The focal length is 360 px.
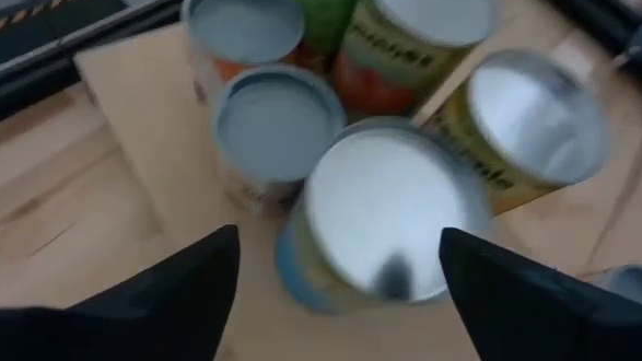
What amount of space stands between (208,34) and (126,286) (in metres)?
0.154

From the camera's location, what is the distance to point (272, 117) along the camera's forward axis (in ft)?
0.574

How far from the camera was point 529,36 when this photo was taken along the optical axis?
410 mm

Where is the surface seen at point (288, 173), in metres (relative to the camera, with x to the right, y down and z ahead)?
(-0.015, -0.003, 0.162)

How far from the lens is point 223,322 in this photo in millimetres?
90

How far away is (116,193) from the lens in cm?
23.3

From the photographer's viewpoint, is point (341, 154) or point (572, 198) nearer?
point (341, 154)

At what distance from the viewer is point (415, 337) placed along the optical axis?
0.203 meters

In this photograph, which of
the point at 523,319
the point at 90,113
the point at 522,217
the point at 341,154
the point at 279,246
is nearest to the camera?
the point at 523,319

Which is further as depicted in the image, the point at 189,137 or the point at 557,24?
the point at 557,24

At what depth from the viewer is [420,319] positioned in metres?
0.208

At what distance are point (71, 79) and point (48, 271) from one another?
0.449 feet

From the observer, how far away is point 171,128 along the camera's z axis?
0.216 meters

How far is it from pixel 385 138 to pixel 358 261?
0.156 feet

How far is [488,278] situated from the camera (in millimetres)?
84

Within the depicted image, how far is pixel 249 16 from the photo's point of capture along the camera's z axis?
196 millimetres

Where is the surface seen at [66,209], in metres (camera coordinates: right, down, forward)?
(-0.162, 0.018, 0.220)

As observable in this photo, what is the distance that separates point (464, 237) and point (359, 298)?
4.3 centimetres

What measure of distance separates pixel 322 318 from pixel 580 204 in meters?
0.281

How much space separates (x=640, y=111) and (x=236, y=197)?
47.0 cm

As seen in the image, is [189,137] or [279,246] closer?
[279,246]

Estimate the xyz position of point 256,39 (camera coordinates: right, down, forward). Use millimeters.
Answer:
(-35, -76, 191)

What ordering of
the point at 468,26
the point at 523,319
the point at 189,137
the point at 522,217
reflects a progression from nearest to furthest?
the point at 523,319 → the point at 468,26 → the point at 189,137 → the point at 522,217
